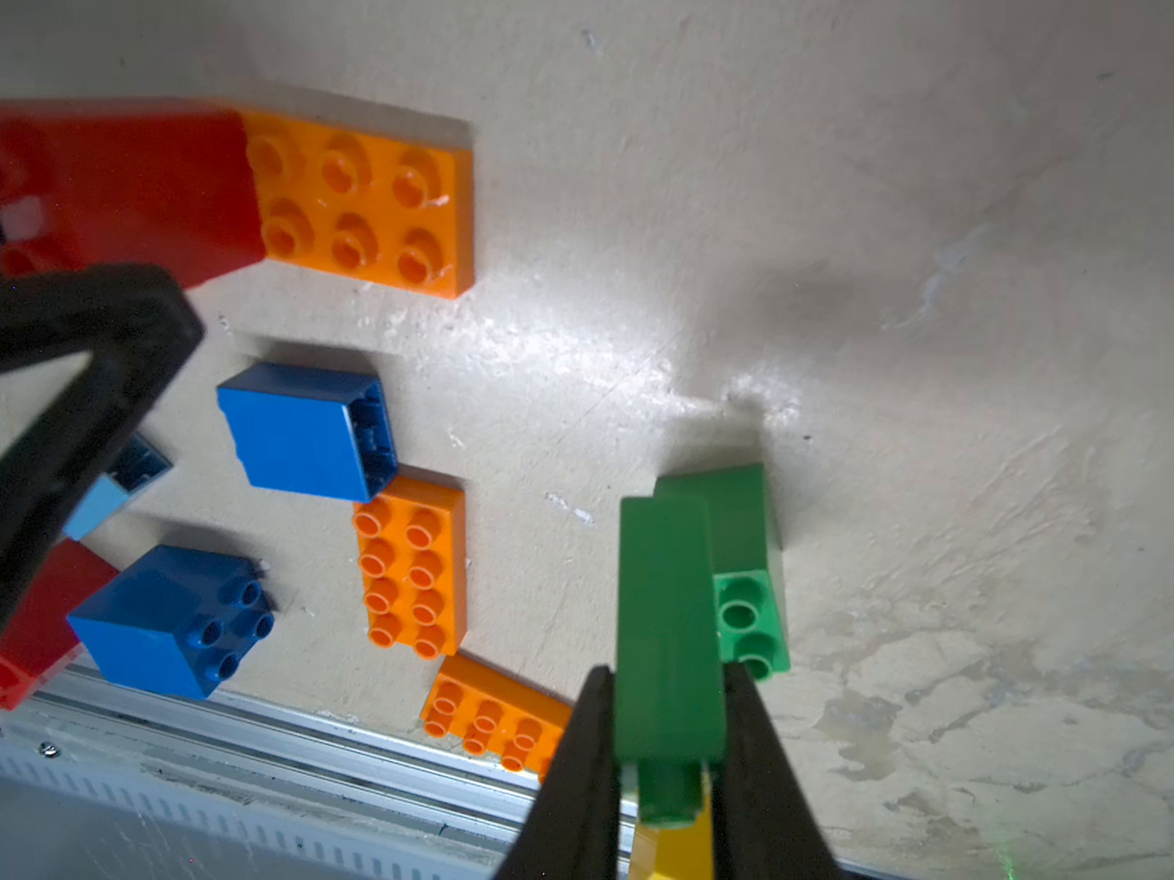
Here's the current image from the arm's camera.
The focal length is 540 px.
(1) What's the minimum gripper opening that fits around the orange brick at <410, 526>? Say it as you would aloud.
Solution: three centimetres
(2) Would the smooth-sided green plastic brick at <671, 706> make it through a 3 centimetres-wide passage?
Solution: yep
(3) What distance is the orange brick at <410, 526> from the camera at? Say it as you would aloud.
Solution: sixteen centimetres
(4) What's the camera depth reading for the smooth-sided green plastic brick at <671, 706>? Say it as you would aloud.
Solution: eight centimetres
